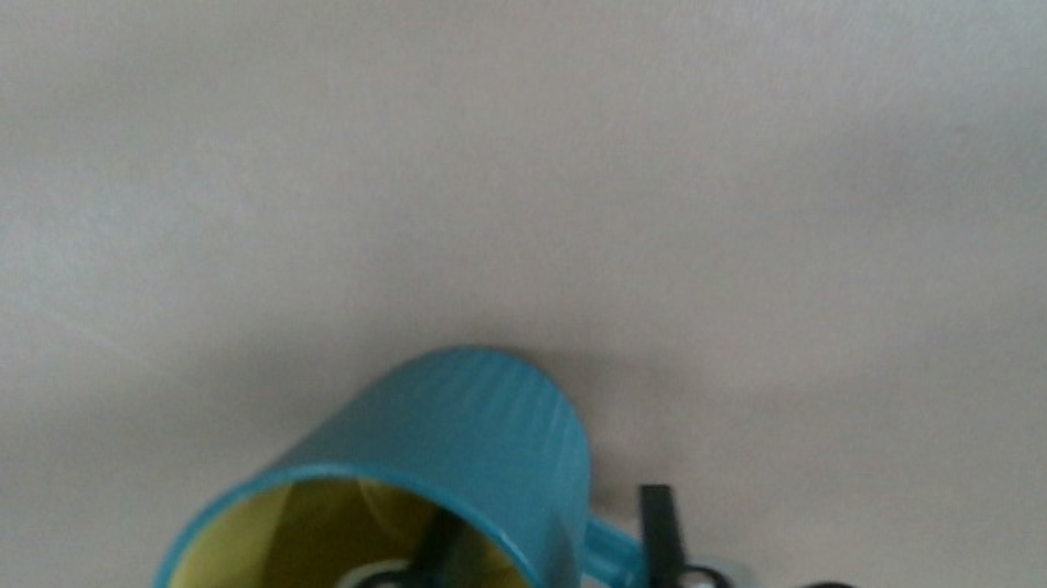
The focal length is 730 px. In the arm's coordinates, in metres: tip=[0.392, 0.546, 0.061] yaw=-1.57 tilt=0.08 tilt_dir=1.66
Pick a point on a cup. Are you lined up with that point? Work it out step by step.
Cup: pixel (480, 434)
Spot straight below the gripper: (558, 523)
Gap right in the picture ≈ -0.015 m
Gap up in the picture ≈ 0.023 m
Picture right, in the arm's axes = (cos(yaw), sin(yaw)) = (cos(-1.57), sin(-1.57)) = (0.001, -1.000)
Picture up, in the arm's axes = (-sin(yaw), cos(yaw)) = (1.000, 0.001)
Move = gap right · picture right + gap up · picture up = -0.015 · (0.001, -1.000) + 0.023 · (1.000, 0.001) = (0.023, 0.015) m
New position = tip + move = (0.392, 0.546) + (0.023, 0.015) = (0.415, 0.561) m
Length of the move = √(0.023² + 0.015²) = 0.027 m
Lined up (within 0.02 m)? 0.027 ≥ 0.02, so no
